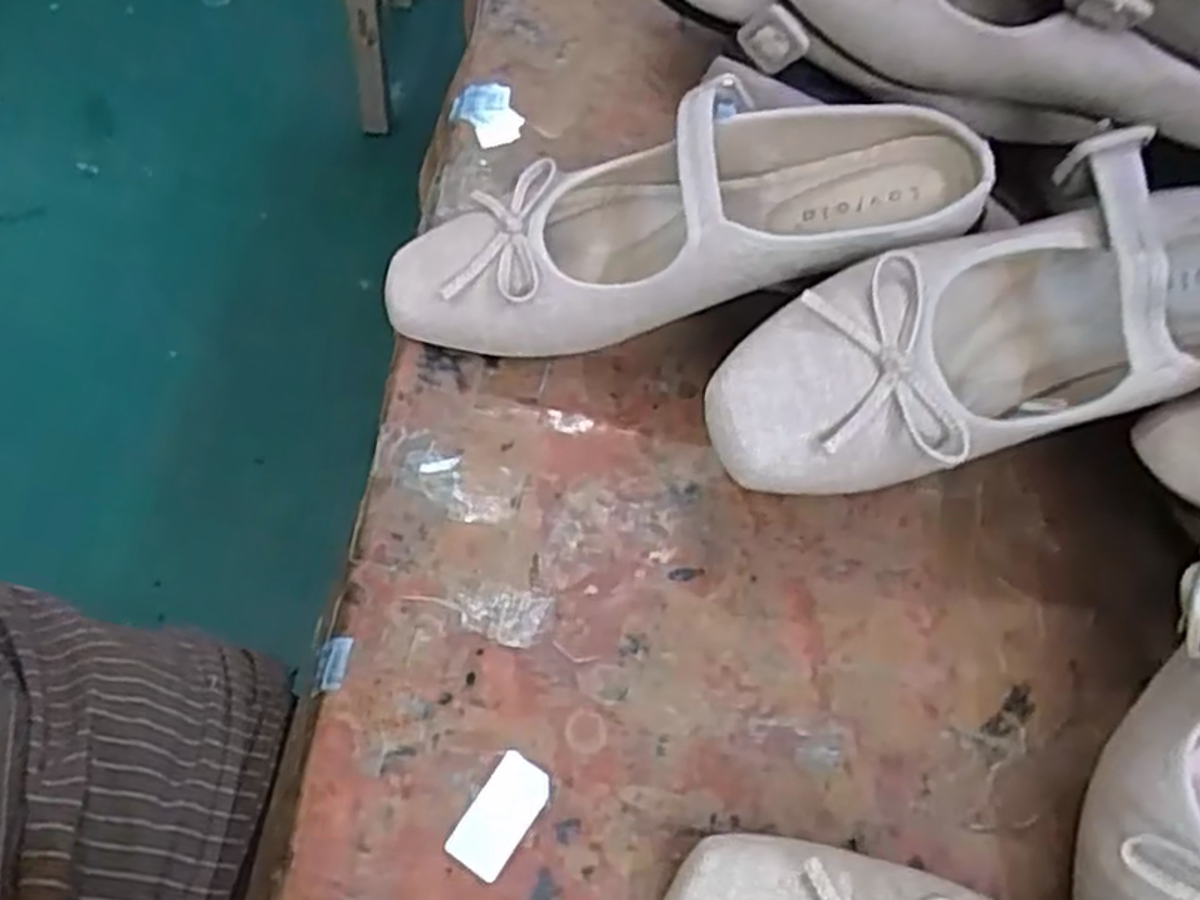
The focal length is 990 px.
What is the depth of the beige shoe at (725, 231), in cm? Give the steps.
Opposite edges: (386, 317), (971, 129)
True span across the line of sight ≈ 25.1 cm
Apparent span = √((971 − 386)² + (317 − 129)²) = 614 px
Depth = focal length × true span ÷ apparent span = 990 × 25.1 ÷ 614 = 40.5 cm
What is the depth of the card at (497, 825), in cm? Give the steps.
Opposite edges: (535, 764), (466, 869)
True span across the line of sight ≈ 4.4 cm
Apparent span = √((535 − 466)² + (869 − 764)²) = 126 px
Depth = focal length × true span ÷ apparent span = 990 × 4.4 ÷ 126 = 34.6 cm
